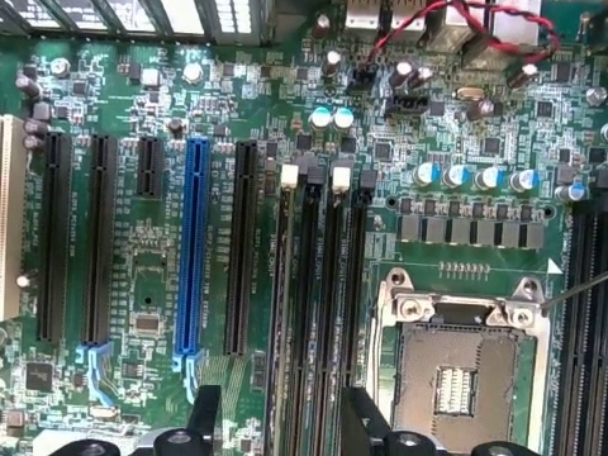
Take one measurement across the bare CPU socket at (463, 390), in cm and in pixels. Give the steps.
Real size ~ 4.9 cm
Edges: (398, 384), (512, 395)
Size in pixels = sqrt((512 - 398)**2 + (395 - 384)**2) = 115 px
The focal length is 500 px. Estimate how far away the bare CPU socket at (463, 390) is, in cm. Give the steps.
Distance = focal length * real size / size in pixels = 500 * 4.9 / 115 = 21.3 cm
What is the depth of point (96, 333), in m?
0.21
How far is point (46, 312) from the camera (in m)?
0.21
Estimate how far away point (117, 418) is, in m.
0.22
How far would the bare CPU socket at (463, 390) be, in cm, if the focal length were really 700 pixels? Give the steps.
Distance = focal length * real size / size in pixels = 700 * 4.9 / 115 = 29.8 cm
